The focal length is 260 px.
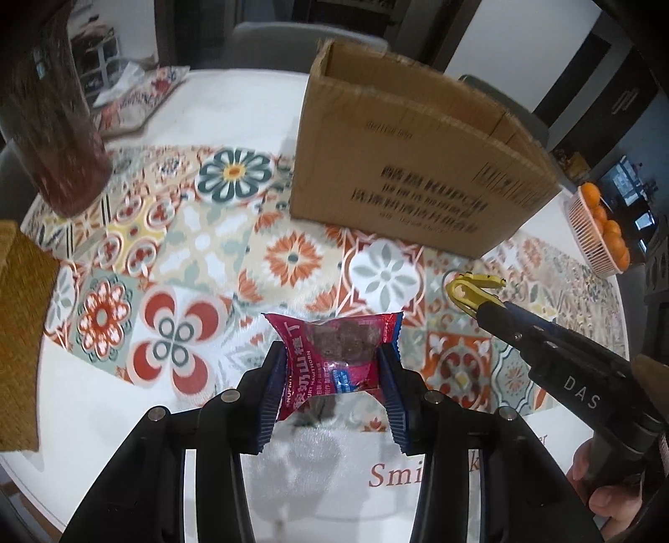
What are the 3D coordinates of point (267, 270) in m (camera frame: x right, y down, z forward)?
(-0.059, -0.013, 0.230)

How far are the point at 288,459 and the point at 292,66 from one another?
64.6 centimetres

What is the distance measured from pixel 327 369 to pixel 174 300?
0.553ft

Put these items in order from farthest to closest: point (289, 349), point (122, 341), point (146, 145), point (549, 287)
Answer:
1. point (549, 287)
2. point (146, 145)
3. point (122, 341)
4. point (289, 349)

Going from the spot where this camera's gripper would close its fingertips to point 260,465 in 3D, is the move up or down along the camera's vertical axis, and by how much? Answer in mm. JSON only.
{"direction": "down", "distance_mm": 113}

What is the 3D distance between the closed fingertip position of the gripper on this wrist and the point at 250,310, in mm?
109

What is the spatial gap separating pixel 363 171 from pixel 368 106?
5.8 centimetres

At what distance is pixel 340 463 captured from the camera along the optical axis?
178 mm

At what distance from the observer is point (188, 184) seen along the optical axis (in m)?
0.249

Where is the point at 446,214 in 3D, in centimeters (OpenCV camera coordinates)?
(10.6, -6.5, 21.4)

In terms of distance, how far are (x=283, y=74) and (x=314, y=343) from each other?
53.6 cm

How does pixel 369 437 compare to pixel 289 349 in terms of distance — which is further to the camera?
pixel 369 437

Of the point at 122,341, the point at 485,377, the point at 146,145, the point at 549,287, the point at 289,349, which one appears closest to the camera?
the point at 289,349

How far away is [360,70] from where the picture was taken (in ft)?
0.673

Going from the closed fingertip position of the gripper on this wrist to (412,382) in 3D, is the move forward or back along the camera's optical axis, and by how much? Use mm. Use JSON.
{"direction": "back", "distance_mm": 45}

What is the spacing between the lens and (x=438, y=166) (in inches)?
6.54

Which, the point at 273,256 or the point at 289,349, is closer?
the point at 289,349

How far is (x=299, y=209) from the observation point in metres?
0.234

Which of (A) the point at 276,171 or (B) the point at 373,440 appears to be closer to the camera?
(B) the point at 373,440

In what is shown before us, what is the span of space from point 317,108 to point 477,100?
22.1 cm

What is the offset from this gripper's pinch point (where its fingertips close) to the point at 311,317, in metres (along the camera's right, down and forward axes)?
(-0.017, -0.006, 0.091)

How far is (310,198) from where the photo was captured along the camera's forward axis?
22.0 centimetres

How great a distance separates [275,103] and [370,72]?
197 mm

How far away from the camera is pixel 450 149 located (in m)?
0.149

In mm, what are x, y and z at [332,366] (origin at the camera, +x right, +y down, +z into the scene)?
(0, 37, 111)

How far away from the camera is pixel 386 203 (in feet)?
0.703

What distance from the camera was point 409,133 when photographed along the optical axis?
14.5 centimetres
